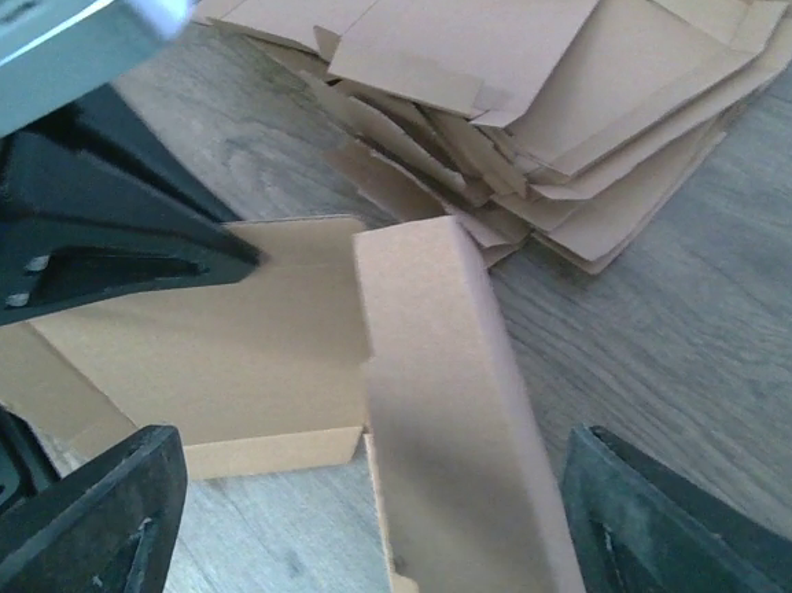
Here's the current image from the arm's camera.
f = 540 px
- please estimate depth for the corrugated brown paper box at (253, 365)
Use cm. Round it.
= 23
- In which direction and by how much should the end effector translate sideways to align with the corrugated brown paper box at (253, 365)? Use cm. Round it. Count left as positive.
= 5
